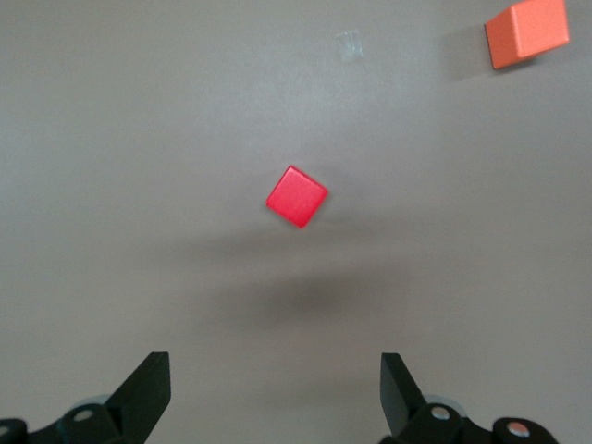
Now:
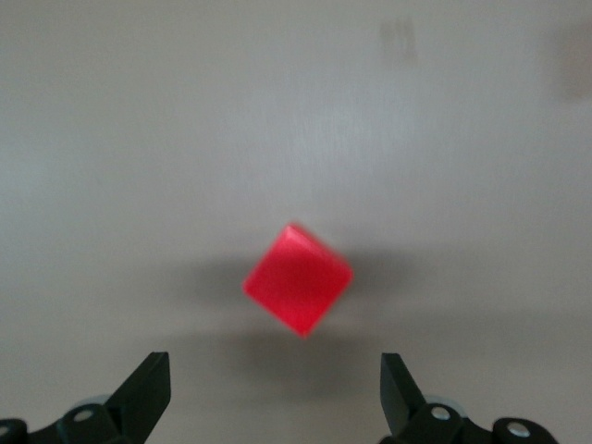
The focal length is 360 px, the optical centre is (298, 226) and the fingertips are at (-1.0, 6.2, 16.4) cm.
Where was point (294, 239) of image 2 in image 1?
[294, 173]
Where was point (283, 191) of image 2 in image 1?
[284, 146]
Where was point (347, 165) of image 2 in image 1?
[322, 128]
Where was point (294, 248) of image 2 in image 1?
[295, 179]
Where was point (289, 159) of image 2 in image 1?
[285, 126]
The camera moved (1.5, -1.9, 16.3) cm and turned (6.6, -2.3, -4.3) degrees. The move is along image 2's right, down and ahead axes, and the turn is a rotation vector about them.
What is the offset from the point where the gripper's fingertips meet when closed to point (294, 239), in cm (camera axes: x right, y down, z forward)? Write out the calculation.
Same point in image 1: (294, 173)
Lens distortion: small
Corrected for the turn = (294, 173) rotated by (-6.6, 2.3, 4.3) degrees = (311, 215)
Disparity in y = 215 - 239 = -24 px
Pixels from centre = 215 - 226 = -11 px
Depth = (focal length * move down - pixels from centre * move ahead) / disparity = (360 * (-1.9) - (-11) * 16.3) / (-24) = (-684 - (-179.3)) / (-24) = -504.7 / (-24) = 21.0 cm
Right of the camera = (x - centre x) * depth / focal length = (294 - 298) * 21.0 / 360 = -0.2 cm
Down from the camera = (y - centre y) * depth / focal length = (239 - 226) * 21.0 / 360 = 0.8 cm
Offset = (right, down, depth) - fingertips = (-0.2, 0.8, 21.0) - (-1.0, 6.2, 16.4) = (0.8, -5.4, 4.6) cm
Between the fingers? no
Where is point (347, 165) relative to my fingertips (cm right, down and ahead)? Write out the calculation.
Same point in image 1: (322, 128)
Lens distortion: small
Corrected for the turn = (322, 128) rotated by (-6.6, 2.3, 4.3) degrees = (341, 174)
Disparity in y = 174 - 165 = 9 px, too small to triangulate
Depth by eye: about 25.1 cm
Right of the camera = (x - centre x) * depth / focal length = (347 - 298) * 25.1 / 360 = 3.4 cm
Down from the camera = (y - centre y) * depth / focal length = (165 - 226) * 25.1 / 360 = -4.3 cm
Offset = (right, down, depth) - fingertips = (3.4, -4.3, 25.1) - (-1.0, 6.2, 16.4) = (4.4, -10.5, 8.7) cm
Between the fingers? no
